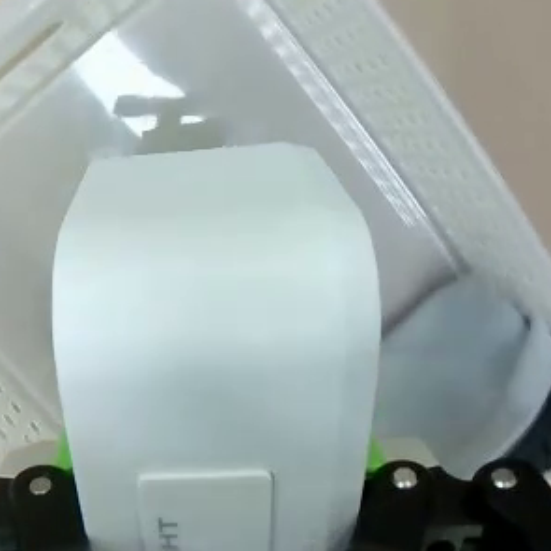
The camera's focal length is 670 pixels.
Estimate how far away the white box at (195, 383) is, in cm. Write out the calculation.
Physical size ≈ 4.5 cm
Edges: (58, 383), (376, 383)
Size in pixels = 376 - 58 = 318 px
Depth = focal length * physical size / size in pixels = 670 * 4.5 / 318 = 9.5 cm
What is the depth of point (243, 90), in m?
0.275
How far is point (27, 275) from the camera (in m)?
0.281
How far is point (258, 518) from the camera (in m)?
0.095
